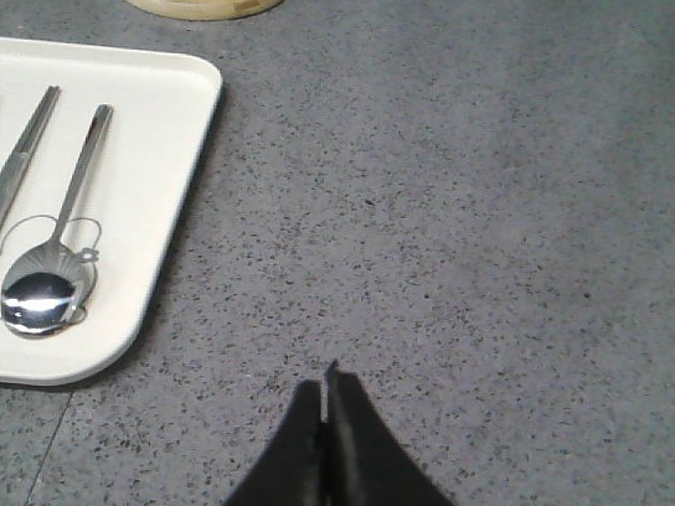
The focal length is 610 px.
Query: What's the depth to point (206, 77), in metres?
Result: 0.421
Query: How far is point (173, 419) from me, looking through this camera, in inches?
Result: 10.0
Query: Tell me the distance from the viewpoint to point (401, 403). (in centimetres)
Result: 26.9
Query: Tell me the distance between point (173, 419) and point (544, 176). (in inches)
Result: 10.4
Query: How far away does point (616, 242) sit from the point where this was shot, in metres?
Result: 0.350
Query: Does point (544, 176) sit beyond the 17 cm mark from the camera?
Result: yes
